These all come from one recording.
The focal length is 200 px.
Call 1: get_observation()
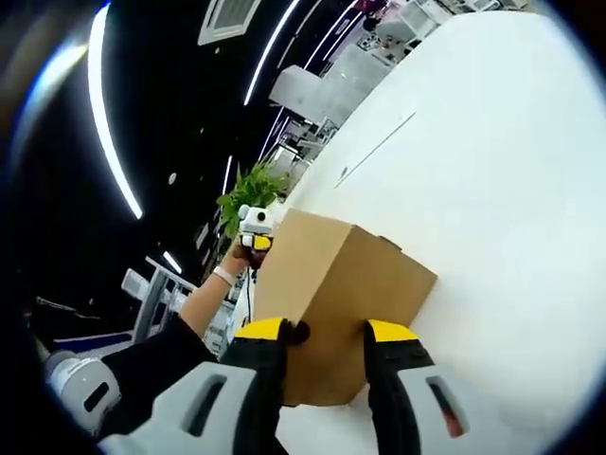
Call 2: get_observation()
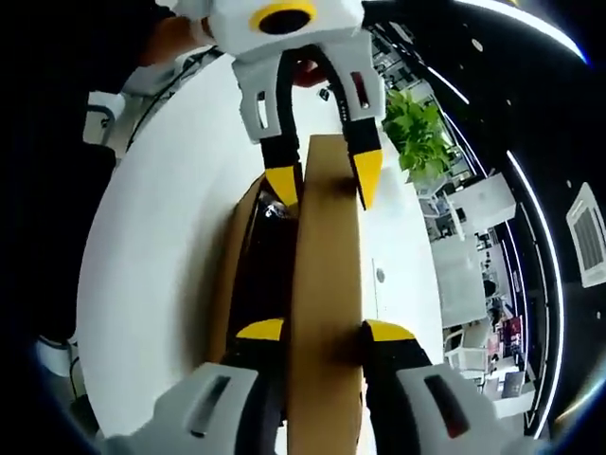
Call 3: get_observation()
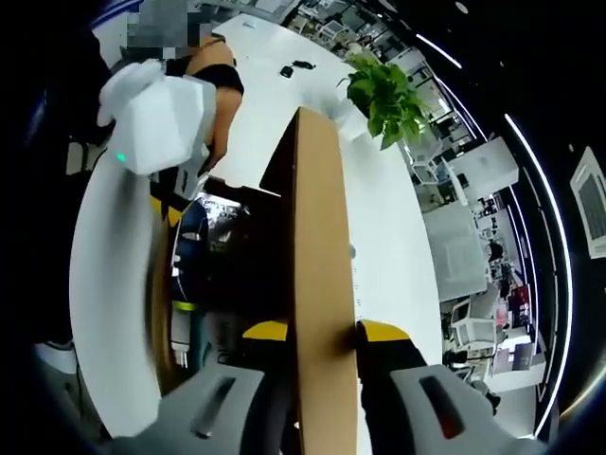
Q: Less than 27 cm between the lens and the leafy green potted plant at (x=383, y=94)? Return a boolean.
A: False
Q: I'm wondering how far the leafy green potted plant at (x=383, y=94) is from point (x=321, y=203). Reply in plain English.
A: About 54.9 cm, straight-line.
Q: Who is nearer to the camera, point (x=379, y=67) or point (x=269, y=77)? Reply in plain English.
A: Point (x=379, y=67) is nearer the lens.
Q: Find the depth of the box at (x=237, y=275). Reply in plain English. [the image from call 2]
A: 19.2 cm from the camera.
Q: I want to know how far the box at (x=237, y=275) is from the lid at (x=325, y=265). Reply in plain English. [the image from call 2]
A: Somewhere around 11.8 cm.
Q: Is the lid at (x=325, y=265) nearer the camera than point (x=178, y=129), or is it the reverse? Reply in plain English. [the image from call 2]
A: The lid at (x=325, y=265) is closest.
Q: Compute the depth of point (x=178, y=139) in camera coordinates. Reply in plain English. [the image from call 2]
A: Roughly 25.0 cm.
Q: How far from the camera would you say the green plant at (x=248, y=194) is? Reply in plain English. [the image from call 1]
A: Its depth is about 59.4 cm.
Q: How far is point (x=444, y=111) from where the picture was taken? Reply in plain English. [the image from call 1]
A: 21.0 cm from the camera.
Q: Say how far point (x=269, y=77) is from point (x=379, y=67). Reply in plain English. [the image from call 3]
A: It comes to 37.5 cm.
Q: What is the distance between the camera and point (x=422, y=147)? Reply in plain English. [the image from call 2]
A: Around 55.3 cm.
